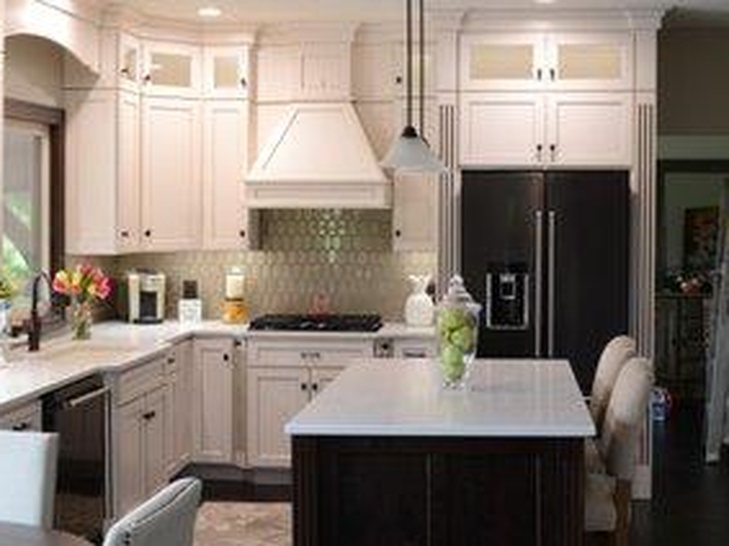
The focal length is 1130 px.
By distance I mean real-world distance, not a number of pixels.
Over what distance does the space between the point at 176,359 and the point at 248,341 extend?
43 cm

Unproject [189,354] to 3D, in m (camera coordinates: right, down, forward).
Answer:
(-1.00, 0.46, 6.56)

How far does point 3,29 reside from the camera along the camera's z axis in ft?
16.6

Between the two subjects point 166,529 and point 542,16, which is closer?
point 166,529

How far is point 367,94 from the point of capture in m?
6.68

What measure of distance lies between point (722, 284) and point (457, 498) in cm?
477

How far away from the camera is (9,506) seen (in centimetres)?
327

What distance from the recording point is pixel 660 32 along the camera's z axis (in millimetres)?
6845

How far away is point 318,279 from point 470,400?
309 cm

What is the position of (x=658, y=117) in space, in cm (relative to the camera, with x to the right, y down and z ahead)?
(177, -94, 674)

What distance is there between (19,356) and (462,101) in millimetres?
2689

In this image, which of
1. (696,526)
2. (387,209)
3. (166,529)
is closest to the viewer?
(166,529)

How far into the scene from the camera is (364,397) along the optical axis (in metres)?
4.11

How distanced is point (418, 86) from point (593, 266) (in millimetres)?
1488

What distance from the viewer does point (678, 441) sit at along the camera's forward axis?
7.94m

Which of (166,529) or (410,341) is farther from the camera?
(410,341)

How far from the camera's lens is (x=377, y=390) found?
429 cm

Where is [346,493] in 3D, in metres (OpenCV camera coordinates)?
(-0.06, 0.72, 3.71)

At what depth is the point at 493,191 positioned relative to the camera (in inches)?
243

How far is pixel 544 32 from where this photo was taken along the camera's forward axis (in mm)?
6210

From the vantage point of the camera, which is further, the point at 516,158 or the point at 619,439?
the point at 516,158

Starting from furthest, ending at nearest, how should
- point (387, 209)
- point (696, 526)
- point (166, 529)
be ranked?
point (387, 209) → point (696, 526) → point (166, 529)

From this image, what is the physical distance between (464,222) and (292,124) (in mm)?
1223
